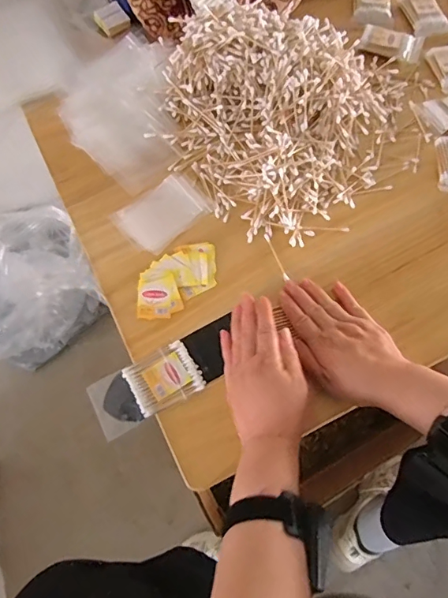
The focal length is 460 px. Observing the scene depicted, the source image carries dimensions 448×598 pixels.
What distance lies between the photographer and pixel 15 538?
0.893m

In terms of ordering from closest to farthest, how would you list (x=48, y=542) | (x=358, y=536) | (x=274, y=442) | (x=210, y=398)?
1. (x=274, y=442)
2. (x=210, y=398)
3. (x=358, y=536)
4. (x=48, y=542)

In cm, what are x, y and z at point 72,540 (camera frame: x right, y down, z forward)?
(-30.1, 48.2, 91.8)

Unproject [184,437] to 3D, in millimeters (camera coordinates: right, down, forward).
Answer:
(-41, 147, 488)

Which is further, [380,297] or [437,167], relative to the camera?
[437,167]

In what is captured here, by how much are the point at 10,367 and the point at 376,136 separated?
879mm

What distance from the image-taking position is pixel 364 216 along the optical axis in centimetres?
59.3

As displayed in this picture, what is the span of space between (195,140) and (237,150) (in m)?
0.061

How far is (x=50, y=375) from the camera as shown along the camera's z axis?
1034 millimetres

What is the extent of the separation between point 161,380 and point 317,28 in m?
0.514

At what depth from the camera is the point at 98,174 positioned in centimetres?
61.4

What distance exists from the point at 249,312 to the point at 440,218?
0.295 m

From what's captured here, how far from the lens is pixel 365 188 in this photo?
0.609 metres

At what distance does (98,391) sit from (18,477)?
1.910 feet

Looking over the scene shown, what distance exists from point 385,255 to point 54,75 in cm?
52.9

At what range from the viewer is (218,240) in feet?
1.920

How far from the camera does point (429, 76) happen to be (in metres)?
0.691

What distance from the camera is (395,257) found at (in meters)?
0.573

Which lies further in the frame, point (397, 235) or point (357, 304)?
point (397, 235)

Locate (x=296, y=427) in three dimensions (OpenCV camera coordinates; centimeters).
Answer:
(6.9, 12.4, 44.1)

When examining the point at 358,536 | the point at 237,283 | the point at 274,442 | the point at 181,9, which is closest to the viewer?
the point at 274,442

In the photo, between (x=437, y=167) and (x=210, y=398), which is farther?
(x=437, y=167)

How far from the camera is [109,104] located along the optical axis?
0.636 metres
